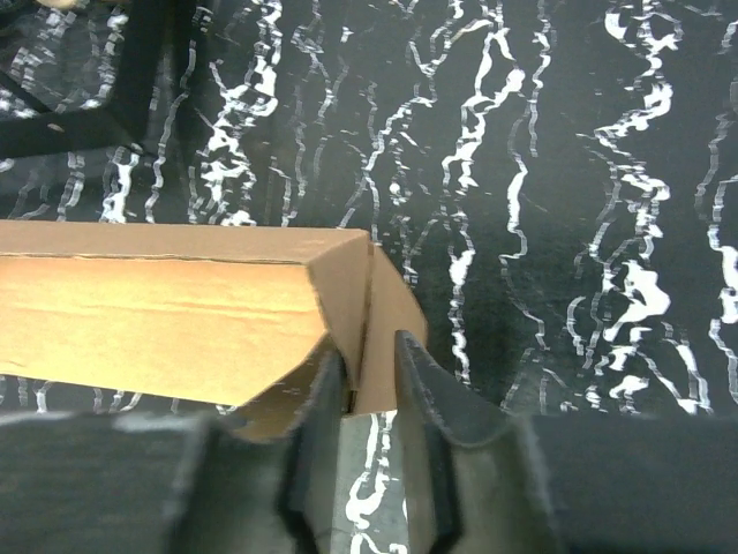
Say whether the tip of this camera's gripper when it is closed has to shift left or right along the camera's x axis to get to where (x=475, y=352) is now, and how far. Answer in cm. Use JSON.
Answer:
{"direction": "right", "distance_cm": 7.4}

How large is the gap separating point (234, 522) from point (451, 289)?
0.935 ft

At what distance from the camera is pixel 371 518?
307 millimetres

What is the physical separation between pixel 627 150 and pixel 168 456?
0.372 metres

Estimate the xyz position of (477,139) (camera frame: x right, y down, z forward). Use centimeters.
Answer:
(8.3, -11.3, 35.8)

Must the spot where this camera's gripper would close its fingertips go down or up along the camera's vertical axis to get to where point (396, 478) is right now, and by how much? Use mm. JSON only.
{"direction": "down", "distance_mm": 116}

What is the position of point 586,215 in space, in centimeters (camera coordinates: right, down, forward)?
(15.4, -4.8, 32.6)

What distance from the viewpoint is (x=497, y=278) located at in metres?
0.328

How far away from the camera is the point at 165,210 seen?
1.328ft

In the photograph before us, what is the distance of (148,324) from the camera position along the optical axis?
6.87 inches

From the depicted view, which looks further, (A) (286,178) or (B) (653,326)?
(A) (286,178)

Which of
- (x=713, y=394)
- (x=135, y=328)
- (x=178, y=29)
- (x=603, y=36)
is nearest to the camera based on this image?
(x=135, y=328)

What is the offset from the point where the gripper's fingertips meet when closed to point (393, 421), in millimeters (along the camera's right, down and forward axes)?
(16, 80, 171)

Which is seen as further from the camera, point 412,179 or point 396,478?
point 412,179

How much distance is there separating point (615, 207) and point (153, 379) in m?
0.312

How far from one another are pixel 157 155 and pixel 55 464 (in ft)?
1.474

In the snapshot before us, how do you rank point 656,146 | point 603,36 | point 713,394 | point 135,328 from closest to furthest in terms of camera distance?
point 135,328 < point 713,394 < point 656,146 < point 603,36

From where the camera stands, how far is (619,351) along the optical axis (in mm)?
300

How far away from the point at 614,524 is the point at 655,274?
0.323 m

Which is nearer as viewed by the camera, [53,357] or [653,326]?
[53,357]

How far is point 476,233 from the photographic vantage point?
340mm

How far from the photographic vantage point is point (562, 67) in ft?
1.172

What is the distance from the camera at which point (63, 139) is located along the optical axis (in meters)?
0.392

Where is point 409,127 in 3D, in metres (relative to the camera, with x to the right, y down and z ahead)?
(0.030, -0.128, 0.373)

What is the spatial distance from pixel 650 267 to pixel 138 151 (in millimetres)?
446

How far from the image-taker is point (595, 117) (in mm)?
342

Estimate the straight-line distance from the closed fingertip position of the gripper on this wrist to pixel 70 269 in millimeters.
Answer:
128
